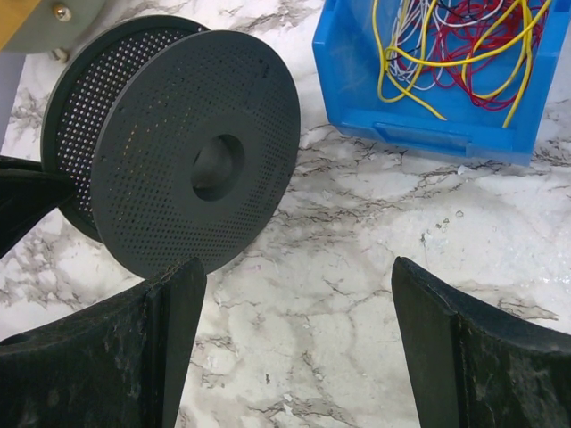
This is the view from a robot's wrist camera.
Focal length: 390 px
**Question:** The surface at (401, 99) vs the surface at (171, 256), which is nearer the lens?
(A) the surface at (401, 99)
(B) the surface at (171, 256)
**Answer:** B

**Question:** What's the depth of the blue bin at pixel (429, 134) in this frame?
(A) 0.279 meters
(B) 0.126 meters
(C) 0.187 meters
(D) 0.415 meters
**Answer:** A

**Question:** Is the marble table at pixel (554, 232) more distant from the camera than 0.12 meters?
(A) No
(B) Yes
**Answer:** B

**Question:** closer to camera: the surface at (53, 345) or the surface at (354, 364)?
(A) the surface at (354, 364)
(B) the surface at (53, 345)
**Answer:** B

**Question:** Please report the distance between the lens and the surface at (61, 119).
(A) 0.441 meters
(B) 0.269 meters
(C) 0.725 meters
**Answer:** B

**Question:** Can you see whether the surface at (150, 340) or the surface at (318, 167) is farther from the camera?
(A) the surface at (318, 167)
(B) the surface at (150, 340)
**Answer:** A

